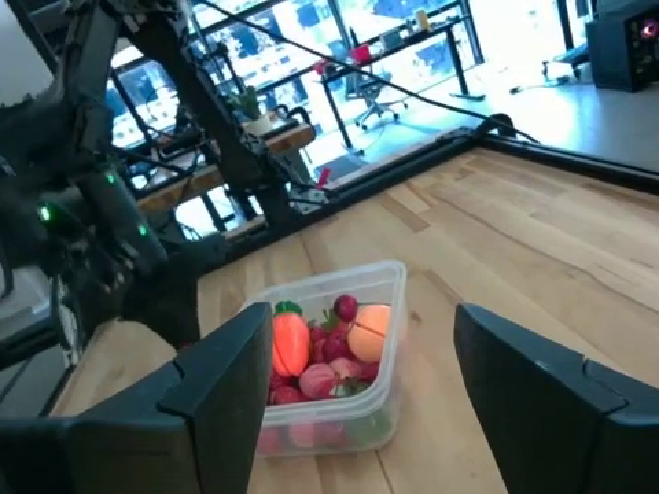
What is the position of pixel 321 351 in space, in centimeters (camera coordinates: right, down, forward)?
(-0.7, 9.3, 39.4)

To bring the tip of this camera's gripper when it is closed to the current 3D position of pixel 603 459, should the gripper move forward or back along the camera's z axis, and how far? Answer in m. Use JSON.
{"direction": "back", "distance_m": 0.051}

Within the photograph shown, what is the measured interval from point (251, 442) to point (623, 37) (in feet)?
13.924

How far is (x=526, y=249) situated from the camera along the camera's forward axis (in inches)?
18.62

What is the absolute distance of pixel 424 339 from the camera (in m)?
0.418

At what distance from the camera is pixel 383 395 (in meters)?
0.294

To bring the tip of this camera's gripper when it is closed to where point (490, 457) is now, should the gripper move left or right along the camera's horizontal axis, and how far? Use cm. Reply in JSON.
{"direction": "right", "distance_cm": 9.5}

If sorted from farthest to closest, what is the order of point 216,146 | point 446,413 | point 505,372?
point 216,146 → point 446,413 → point 505,372

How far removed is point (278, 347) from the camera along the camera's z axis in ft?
1.264

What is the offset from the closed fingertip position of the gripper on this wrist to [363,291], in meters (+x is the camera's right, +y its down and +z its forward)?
(0.021, 0.025, 0.324)

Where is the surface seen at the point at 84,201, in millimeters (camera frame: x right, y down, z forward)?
(-216, -41, 392)

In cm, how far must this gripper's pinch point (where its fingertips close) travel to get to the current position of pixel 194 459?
5.8

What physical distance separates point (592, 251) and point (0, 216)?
0.517 meters

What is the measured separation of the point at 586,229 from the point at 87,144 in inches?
19.34

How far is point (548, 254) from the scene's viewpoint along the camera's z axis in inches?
17.77

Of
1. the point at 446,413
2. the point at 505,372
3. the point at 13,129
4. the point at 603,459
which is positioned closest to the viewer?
the point at 603,459

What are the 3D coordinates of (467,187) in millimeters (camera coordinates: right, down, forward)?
(207, -90, 666)

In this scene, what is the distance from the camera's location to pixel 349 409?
0.291 m

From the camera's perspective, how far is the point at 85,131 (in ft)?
1.290

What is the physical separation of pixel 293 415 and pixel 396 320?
106mm

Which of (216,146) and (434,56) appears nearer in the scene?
(216,146)

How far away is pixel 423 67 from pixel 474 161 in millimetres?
3779

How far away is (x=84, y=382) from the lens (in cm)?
60.1

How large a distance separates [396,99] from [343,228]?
4117 millimetres

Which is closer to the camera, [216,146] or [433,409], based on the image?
[433,409]

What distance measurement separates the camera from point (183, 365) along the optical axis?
74mm

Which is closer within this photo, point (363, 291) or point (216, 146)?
point (363, 291)
